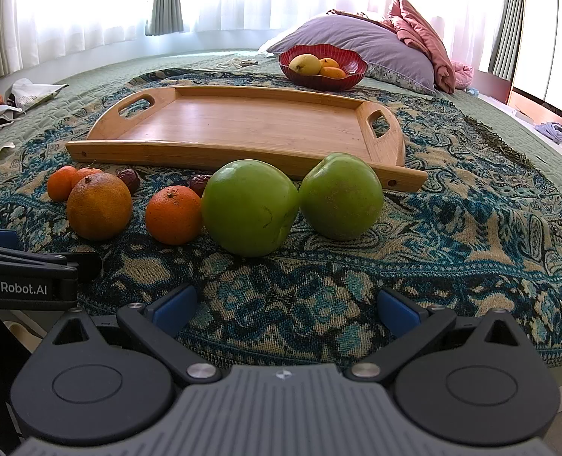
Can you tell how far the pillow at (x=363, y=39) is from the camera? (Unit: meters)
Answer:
0.839 meters
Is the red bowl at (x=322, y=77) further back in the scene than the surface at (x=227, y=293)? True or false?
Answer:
True
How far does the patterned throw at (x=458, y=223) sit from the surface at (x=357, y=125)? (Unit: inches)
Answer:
8.4 inches
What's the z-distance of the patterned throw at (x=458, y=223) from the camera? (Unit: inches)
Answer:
7.5 inches
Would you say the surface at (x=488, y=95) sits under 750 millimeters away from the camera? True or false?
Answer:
False
